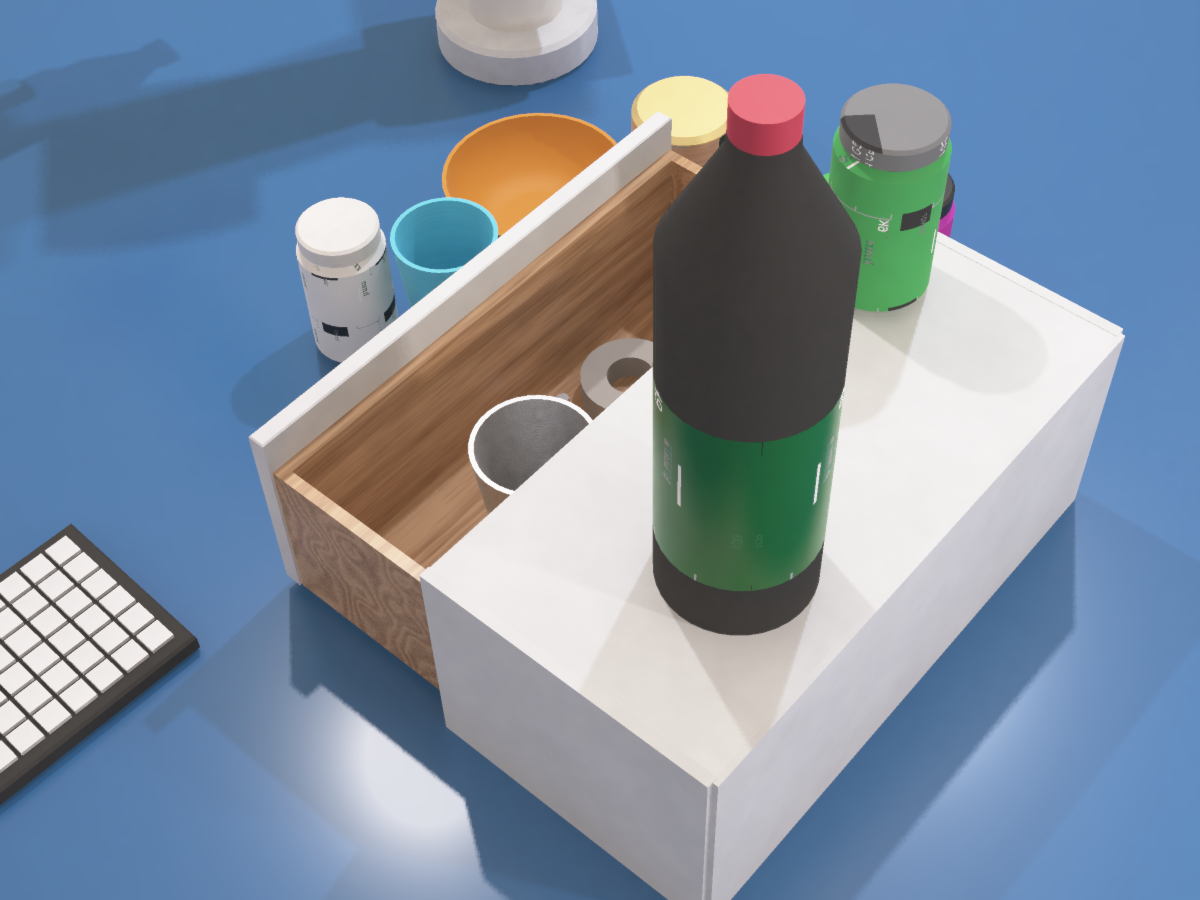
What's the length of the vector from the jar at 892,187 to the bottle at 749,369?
About 25.9 centimeters apart.
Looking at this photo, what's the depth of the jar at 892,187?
It's about 94.6 centimeters away.
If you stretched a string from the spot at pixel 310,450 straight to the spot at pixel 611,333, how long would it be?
Around 28.2 centimeters, point to point.
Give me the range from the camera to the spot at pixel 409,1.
Depth: 148.5 centimeters.
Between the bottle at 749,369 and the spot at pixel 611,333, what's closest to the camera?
The bottle at 749,369 is closer to the camera.
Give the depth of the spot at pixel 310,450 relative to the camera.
It's roughly 101.8 centimeters from the lens.
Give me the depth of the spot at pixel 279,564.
The depth is 111.5 centimeters.
